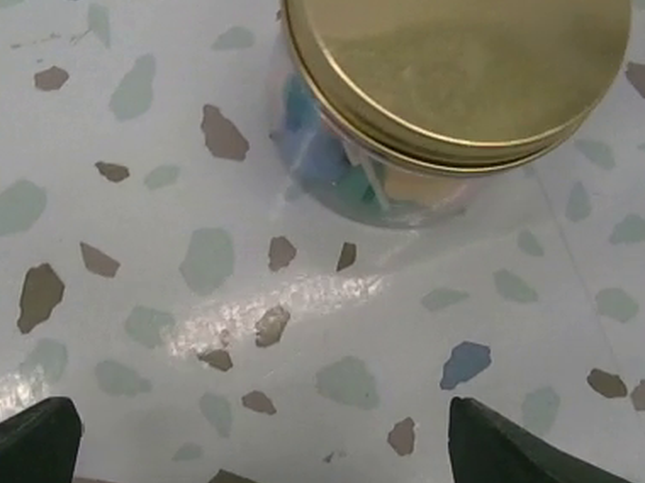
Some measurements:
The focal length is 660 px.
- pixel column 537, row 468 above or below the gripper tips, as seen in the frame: below
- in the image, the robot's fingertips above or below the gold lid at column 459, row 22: below
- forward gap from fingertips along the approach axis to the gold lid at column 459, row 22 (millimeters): 66
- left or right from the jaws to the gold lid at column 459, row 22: right
